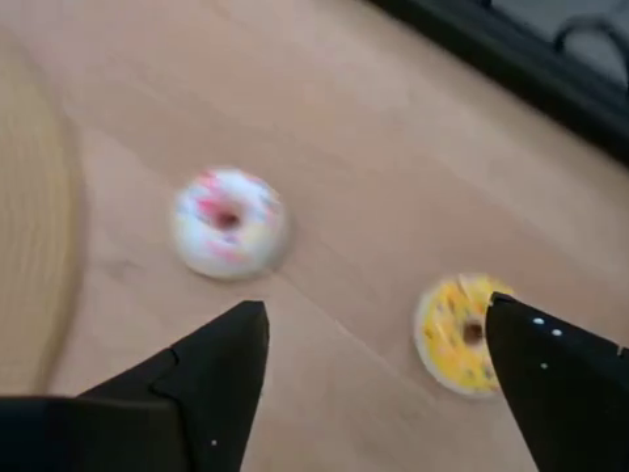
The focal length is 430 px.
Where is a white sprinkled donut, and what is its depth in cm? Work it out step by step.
Pixel: (228, 218)
Endpoints: (173, 223), (287, 223)
Apparent span = 287 - 173 = 114 px
Real span ≈ 4.8 cm
Distance = focal length * real span / apparent span = 430 * 4.8 / 114 = 18.1 cm
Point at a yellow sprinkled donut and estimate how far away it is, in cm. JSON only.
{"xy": [450, 316], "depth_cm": 17.5}
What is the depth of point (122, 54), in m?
0.23
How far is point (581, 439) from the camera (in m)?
0.07
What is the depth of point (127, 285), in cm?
18.1
